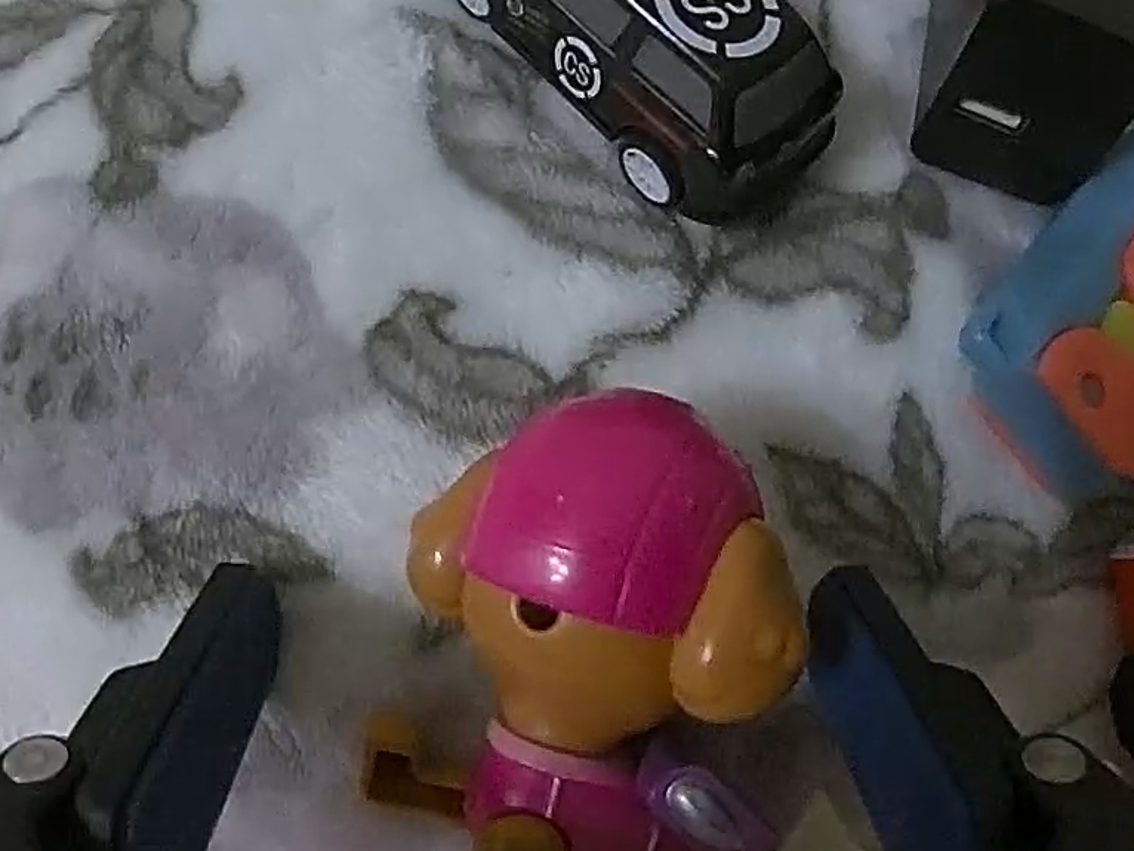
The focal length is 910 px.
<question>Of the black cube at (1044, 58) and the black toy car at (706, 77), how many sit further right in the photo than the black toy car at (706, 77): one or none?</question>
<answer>One.</answer>
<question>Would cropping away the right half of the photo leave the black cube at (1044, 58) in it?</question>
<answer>No.</answer>
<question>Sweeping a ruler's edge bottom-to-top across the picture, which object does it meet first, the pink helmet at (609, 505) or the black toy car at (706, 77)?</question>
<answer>The pink helmet.</answer>
